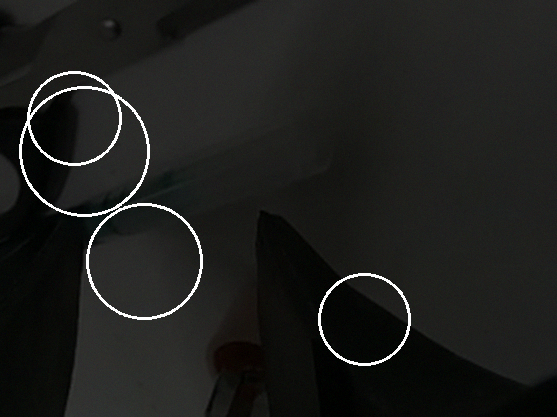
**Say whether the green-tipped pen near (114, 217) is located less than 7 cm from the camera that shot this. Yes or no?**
No

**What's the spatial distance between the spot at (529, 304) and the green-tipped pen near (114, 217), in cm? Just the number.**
8

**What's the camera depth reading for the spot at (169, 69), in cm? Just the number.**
15

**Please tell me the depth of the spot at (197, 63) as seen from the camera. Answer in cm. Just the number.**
14

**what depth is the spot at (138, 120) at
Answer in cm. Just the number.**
16

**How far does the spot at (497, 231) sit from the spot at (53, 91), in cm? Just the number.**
9

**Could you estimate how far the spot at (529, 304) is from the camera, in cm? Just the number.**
15

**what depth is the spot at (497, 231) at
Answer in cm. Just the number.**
14

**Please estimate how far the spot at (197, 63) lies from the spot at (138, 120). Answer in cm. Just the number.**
2

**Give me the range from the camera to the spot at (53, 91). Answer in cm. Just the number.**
15

